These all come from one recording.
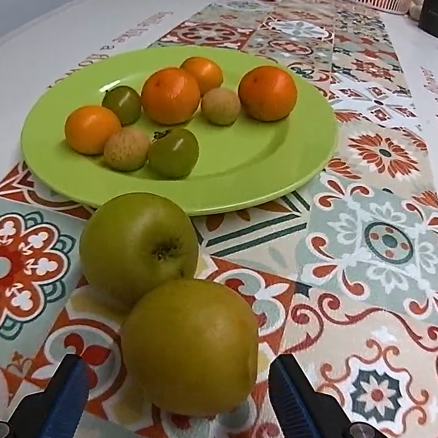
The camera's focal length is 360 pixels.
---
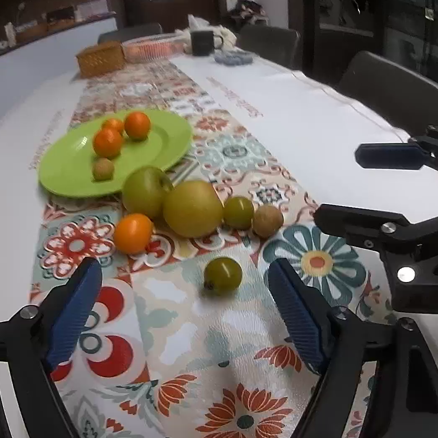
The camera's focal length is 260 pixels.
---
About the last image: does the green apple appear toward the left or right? left
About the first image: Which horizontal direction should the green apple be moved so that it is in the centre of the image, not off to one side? right
